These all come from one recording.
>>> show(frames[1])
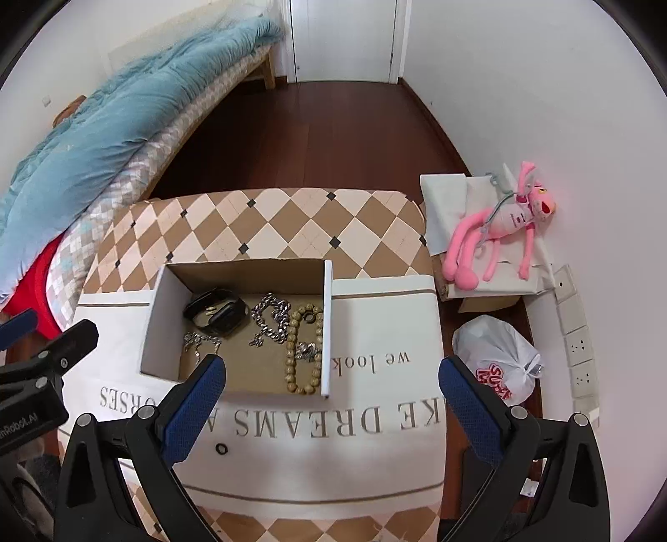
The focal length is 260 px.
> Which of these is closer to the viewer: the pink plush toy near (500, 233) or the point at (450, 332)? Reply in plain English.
The pink plush toy near (500, 233) is in front.
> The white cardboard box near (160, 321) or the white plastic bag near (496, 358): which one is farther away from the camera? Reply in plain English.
The white plastic bag is further away.
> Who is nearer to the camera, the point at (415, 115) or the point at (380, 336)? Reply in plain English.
The point at (380, 336) is closest.
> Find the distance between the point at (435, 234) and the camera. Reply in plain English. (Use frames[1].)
The camera is 70.0 cm from the point at (435, 234).
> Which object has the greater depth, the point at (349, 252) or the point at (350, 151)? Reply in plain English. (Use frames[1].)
The point at (350, 151) sits farther back.
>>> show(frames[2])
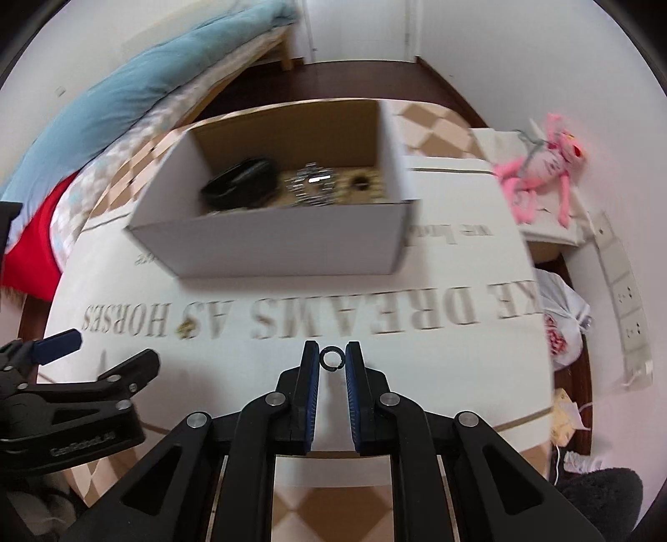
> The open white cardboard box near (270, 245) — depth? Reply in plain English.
Maybe 14.7 cm.
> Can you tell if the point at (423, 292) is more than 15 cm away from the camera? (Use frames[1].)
Yes
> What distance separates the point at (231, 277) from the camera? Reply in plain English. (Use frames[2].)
Roughly 18.6 cm.
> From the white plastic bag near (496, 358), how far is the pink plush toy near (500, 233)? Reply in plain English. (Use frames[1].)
It's about 35.3 cm.
